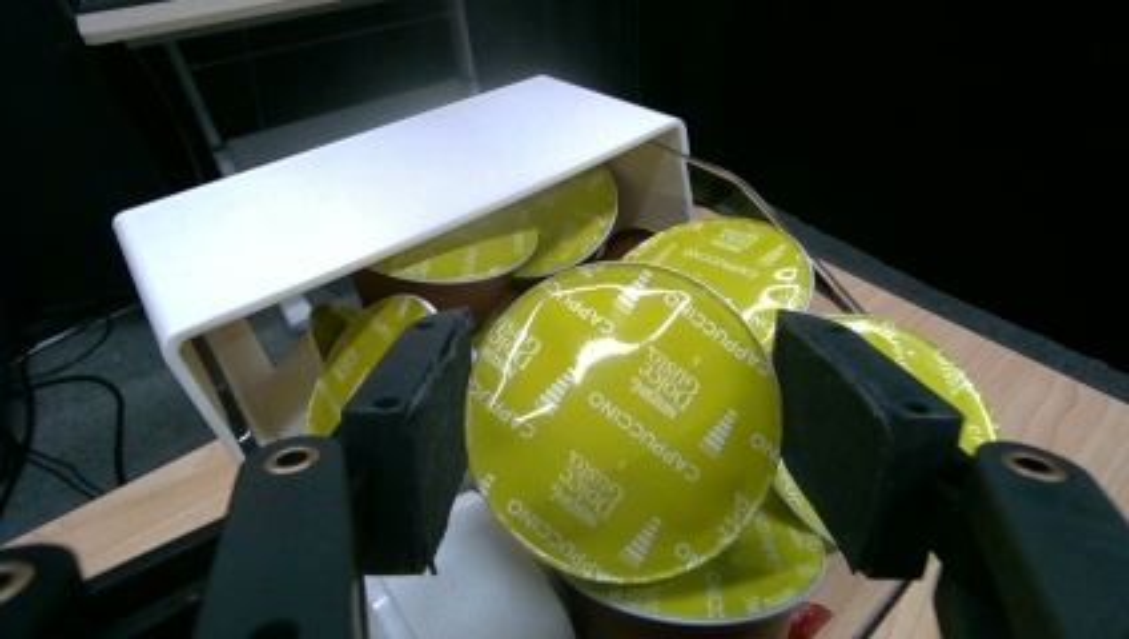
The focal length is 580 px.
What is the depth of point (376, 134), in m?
0.168
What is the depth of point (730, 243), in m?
0.146
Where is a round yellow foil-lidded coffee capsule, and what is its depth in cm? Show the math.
Pixel: (624, 395)
Endpoints: (467, 423), (778, 423)
Size in pixels = 778 - 467 = 311 px
Real size ~ 4.7 cm
Depth = focal length * real size / size in pixels = 580 * 4.7 / 311 = 8.8 cm
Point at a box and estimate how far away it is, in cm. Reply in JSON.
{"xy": [259, 235], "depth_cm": 12.8}
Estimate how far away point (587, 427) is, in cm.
8.6
